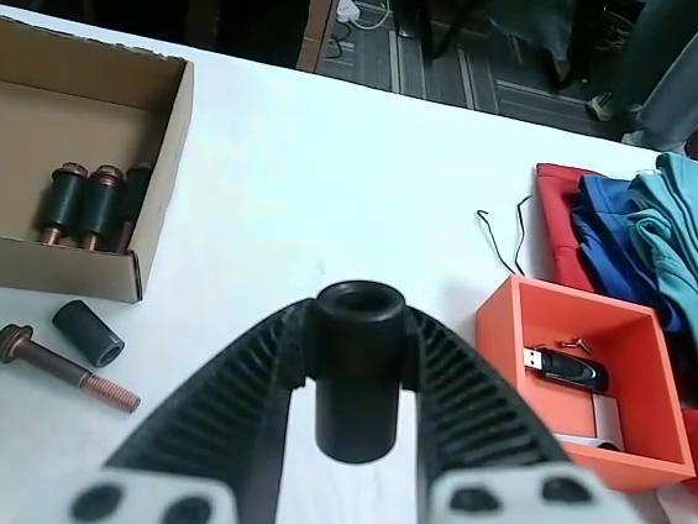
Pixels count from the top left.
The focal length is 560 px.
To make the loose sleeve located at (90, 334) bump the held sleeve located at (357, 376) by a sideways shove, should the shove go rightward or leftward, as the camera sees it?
rightward
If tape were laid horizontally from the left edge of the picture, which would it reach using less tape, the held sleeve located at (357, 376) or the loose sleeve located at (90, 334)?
the loose sleeve
